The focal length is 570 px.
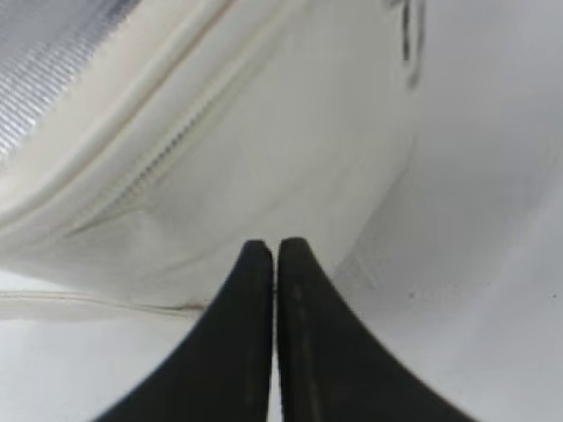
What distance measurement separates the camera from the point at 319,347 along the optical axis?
81 mm

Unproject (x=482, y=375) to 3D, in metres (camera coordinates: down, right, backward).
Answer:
(0.041, 0.051, -0.149)

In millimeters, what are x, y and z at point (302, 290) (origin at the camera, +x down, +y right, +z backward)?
(13, 3, -96)

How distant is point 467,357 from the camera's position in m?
0.15

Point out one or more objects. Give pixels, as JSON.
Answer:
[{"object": "zipper track", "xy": [199, 121]}]

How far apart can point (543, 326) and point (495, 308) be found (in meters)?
0.01

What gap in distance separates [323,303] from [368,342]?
0.01 meters

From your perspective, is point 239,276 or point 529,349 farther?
point 529,349

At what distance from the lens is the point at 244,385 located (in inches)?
2.83

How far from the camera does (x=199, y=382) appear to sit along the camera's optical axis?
73 mm

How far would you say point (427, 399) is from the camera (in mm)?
69

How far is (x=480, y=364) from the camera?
0.15m

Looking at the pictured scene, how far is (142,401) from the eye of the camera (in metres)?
0.07

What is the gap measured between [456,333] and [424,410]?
0.10m

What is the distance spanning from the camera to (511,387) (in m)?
0.15

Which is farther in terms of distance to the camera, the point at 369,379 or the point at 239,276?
the point at 239,276
